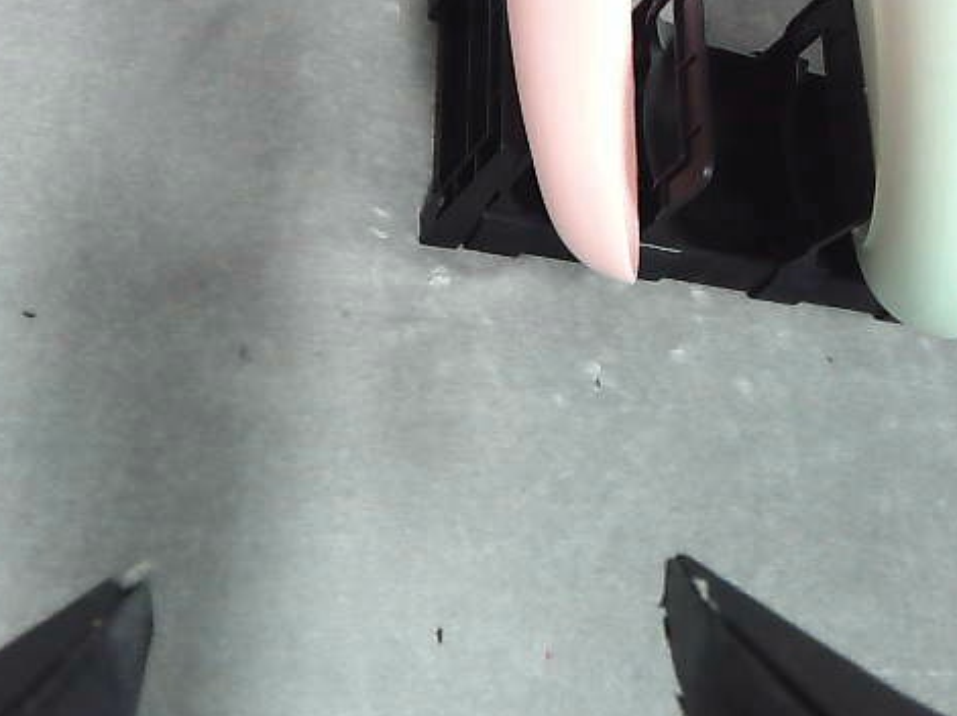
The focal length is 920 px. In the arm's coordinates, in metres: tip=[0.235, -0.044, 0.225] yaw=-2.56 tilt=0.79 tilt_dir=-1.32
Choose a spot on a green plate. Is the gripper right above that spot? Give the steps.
Green plate: at (925, 82)
Going straight down, the gripper lands at: (224, 677)
Error right in the image ≈ 0.180 m
Error up in the image ≈ 0.166 m
Image right, in the arm's axes = (cos(yaw), sin(yaw)) = (cos(-2.56), sin(-2.56)) = (-0.836, -0.549)
Image up, in the arm's axes = (-sin(yaw), cos(yaw)) = (0.549, -0.836)
Move = error right · image right + error up · image up = 0.180 · (-0.836, -0.549) + 0.166 · (0.549, -0.836) = (-0.059, -0.238) m
Goal = tip + move = (0.235, -0.044) + (-0.059, -0.238) = (0.176, -0.282) m
Distance to move = √((-0.059)² + (-0.238)²) = 0.245 m
Lined up (within 0.02 m)? 0.245 ≥ 0.02, so no
